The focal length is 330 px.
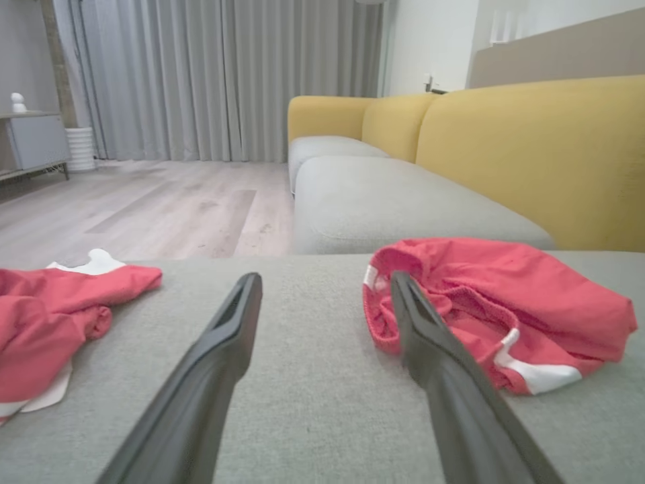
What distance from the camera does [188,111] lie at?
11.088ft

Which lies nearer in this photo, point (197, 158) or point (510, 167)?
point (510, 167)

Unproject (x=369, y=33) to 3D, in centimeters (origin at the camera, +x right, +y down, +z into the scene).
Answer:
(46.8, -207.9, 333.1)

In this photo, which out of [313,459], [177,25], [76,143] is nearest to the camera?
[313,459]

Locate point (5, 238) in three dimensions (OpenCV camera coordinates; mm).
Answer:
(-1418, -15, 1421)

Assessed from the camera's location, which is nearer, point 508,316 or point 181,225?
point 508,316

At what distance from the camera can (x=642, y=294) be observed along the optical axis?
37.3 cm

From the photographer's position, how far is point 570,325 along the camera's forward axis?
243mm

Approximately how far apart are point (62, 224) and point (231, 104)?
7.424ft

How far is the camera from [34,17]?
2.533 metres

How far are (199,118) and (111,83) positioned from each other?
864 millimetres

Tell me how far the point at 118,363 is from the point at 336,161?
126.5cm

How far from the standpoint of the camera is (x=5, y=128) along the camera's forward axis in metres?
1.924

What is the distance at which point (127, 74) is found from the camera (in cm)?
320.7

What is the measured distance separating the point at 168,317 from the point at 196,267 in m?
0.117

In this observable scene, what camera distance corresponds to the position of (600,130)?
0.684m

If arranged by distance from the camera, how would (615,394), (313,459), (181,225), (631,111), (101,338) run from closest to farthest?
(313,459) < (615,394) < (101,338) < (631,111) < (181,225)

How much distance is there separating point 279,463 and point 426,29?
2721 mm

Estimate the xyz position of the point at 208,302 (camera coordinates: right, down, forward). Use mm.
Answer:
(-116, 62, 335)

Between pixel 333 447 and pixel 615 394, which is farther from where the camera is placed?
pixel 615 394

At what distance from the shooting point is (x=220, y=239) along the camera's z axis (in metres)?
1.496

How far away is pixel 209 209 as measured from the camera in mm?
1906

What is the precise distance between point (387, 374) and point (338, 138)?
2.349 metres
